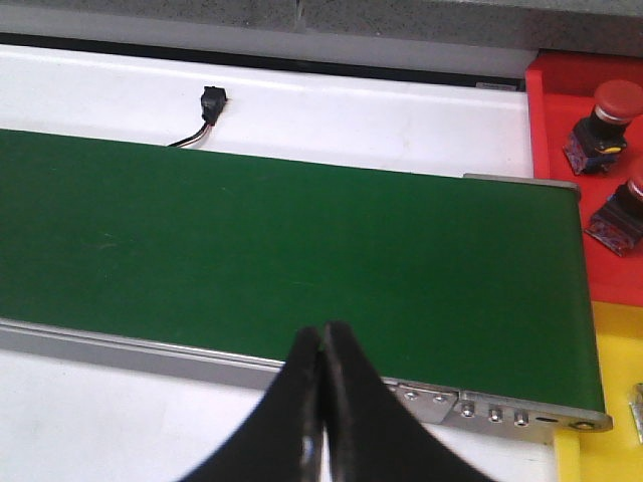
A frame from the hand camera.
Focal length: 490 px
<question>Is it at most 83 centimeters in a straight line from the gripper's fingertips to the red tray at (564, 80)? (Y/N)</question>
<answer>Y</answer>
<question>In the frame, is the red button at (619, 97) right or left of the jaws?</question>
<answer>Right</answer>
